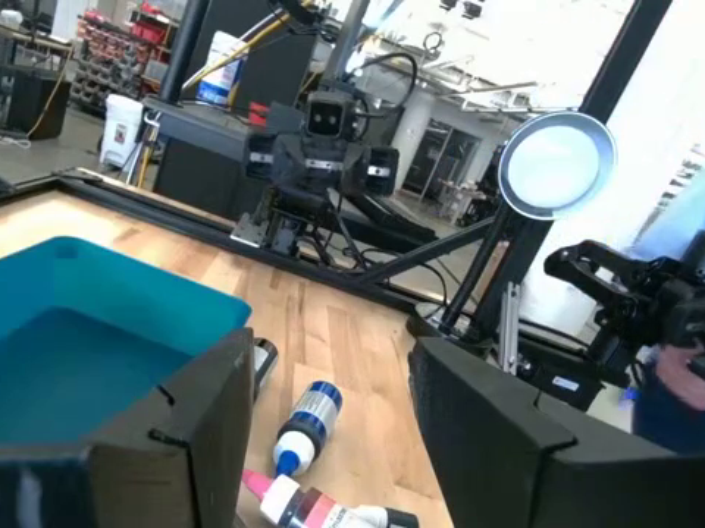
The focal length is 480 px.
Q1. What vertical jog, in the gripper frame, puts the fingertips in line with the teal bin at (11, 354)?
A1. down by 5.2 in

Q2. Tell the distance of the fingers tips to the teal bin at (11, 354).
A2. 13.6 in

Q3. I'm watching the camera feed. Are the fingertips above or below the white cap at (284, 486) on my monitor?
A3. above

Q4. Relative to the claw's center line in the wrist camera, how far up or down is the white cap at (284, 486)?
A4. down by 6.7 in

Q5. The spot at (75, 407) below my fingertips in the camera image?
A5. yes

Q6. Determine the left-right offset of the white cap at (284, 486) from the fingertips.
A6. left by 0.7 in

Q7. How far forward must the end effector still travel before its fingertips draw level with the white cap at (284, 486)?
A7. 5.2 in

